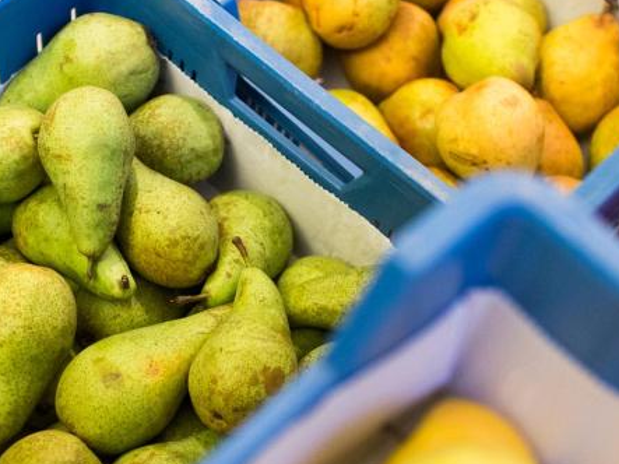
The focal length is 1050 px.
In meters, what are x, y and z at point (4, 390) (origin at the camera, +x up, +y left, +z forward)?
(-0.17, 0.32, 1.09)

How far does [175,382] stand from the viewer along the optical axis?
1114 millimetres

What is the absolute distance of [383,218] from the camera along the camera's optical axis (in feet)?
4.13

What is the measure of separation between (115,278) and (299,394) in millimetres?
592

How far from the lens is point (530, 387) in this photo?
0.68 meters

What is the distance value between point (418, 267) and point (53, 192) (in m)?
0.75

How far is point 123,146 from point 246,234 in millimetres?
184

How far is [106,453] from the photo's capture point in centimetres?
110

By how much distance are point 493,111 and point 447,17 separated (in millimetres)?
270

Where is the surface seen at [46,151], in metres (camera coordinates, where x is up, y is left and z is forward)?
(0.09, 0.29, 1.17)

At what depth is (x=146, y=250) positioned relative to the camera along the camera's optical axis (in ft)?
3.92

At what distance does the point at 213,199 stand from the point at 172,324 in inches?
9.4

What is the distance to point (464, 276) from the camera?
25.1 inches

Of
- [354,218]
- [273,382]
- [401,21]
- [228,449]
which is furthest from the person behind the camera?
[401,21]

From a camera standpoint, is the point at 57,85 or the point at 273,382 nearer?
the point at 273,382

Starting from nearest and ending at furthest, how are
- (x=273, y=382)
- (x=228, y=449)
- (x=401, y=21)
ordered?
(x=228, y=449) < (x=273, y=382) < (x=401, y=21)

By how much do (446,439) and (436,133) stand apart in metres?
0.82

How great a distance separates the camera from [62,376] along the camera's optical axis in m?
1.12

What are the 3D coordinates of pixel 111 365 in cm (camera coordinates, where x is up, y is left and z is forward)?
(-14, 21, 110)

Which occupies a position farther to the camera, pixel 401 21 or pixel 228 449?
pixel 401 21

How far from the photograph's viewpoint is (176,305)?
1.26 m

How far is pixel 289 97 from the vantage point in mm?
1254

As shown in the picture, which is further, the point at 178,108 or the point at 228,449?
the point at 178,108
